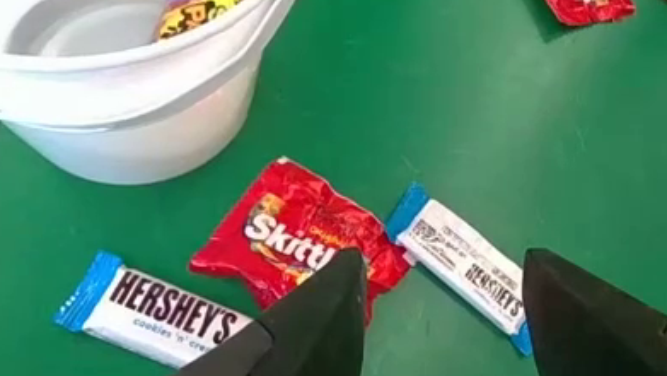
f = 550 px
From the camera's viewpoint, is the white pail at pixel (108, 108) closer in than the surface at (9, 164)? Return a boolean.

true

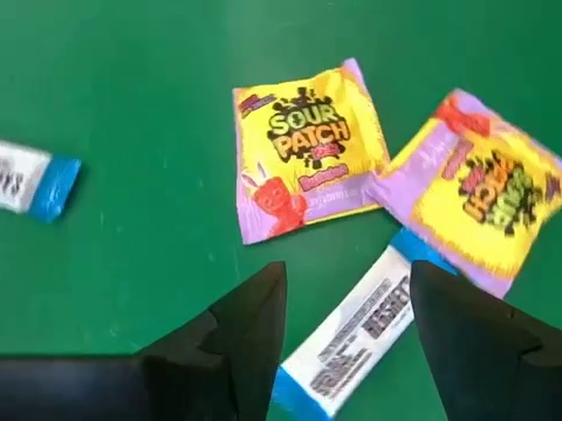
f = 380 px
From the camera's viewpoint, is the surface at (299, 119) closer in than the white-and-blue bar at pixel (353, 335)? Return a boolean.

false

